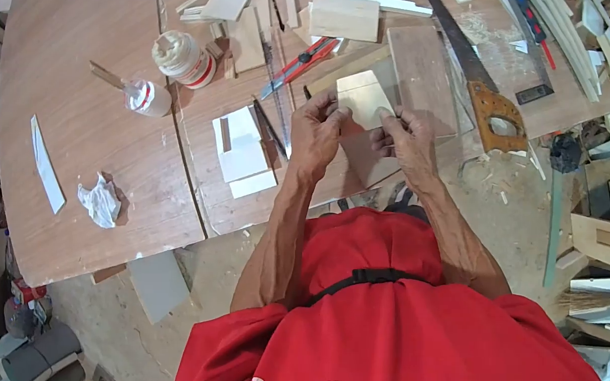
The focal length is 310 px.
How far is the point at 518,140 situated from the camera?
19.06 inches

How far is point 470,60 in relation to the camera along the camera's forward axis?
0.491m

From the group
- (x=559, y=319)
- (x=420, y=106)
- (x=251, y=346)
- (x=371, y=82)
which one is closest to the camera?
(x=251, y=346)

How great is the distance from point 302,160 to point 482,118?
1.146 feet

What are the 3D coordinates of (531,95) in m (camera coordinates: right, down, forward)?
(0.469, -0.201, 0.496)

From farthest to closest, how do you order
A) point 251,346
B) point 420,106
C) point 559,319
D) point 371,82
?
point 559,319 → point 420,106 → point 371,82 → point 251,346

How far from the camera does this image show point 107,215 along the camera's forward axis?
1.831 feet

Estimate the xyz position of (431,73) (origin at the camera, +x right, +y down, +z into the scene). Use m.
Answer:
(0.221, -0.208, 0.484)

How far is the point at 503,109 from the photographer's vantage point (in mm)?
482

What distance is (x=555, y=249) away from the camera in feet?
4.053

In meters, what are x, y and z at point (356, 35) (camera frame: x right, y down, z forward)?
(0.090, -0.286, 0.511)

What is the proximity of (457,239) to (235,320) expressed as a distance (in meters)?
0.302

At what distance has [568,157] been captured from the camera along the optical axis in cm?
113.8

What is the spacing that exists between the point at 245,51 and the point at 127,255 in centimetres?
50.5

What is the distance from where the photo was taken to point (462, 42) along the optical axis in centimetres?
48.9

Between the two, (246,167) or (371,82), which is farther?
(246,167)

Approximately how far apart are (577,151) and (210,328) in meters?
1.777

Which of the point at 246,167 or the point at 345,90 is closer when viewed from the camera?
the point at 345,90

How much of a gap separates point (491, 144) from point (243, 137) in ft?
1.483

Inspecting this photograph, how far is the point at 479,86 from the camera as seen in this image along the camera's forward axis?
1.585 feet

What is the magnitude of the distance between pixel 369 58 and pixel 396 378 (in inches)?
19.90

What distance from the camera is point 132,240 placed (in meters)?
0.602

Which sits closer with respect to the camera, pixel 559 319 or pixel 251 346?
pixel 251 346
